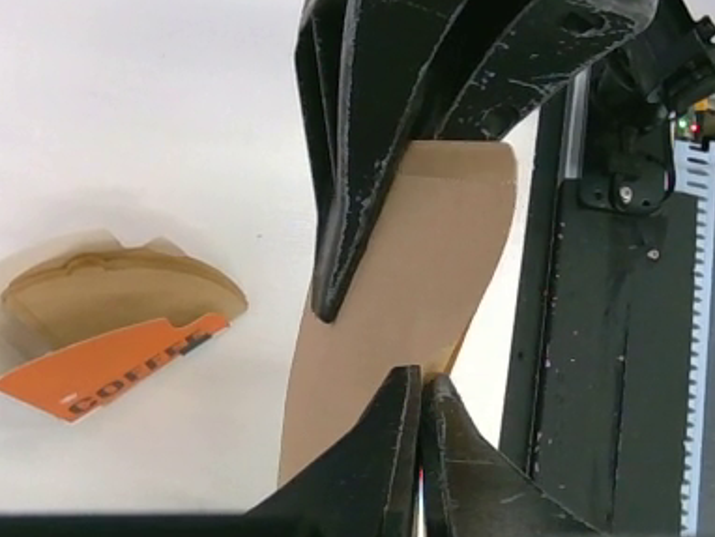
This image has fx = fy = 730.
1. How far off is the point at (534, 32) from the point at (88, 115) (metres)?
Around 0.50 m
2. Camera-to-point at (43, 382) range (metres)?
Around 0.42 m
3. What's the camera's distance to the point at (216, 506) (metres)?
Around 0.51 m
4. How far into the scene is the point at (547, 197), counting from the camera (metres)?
Around 0.58 m
